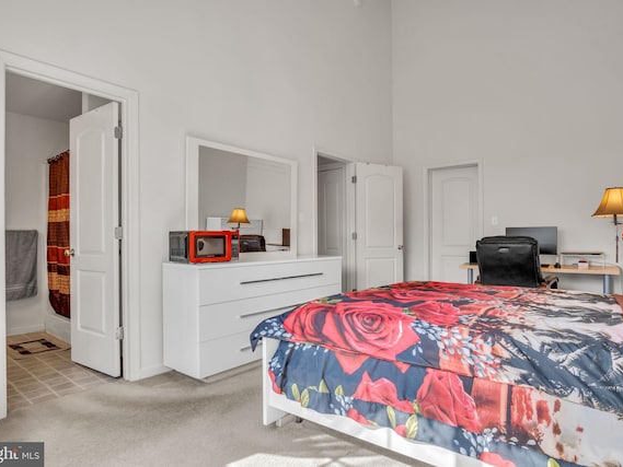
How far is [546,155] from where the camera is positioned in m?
4.70

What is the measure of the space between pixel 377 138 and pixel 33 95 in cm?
388

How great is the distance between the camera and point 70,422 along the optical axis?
7.30 ft

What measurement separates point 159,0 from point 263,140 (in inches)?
53.6

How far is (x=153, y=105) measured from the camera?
120 inches

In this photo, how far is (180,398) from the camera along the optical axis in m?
2.54

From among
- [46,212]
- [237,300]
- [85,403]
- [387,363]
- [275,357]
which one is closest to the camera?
[387,363]

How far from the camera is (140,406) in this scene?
2435mm

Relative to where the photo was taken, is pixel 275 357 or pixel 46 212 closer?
pixel 275 357

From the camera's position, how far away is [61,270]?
4.20 metres

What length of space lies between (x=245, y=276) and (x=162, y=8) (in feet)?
6.93

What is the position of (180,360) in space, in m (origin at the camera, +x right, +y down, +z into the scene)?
(-0.92, 0.89, 2.88)

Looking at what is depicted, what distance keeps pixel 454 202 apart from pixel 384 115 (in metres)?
1.55

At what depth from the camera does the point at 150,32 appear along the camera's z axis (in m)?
3.03

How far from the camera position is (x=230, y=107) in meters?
3.59

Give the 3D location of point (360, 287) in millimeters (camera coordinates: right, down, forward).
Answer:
(608, 659, 5013)

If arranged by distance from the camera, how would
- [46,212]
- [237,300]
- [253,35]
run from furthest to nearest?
[46,212]
[253,35]
[237,300]

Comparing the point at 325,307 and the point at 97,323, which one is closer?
the point at 325,307

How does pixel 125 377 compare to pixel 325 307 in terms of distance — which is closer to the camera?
pixel 325 307

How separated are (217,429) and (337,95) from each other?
391 centimetres

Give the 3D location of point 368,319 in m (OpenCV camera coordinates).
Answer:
(0.24, 0.36, 1.72)

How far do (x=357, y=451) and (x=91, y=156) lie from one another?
2752 mm

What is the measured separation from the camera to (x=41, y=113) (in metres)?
4.46
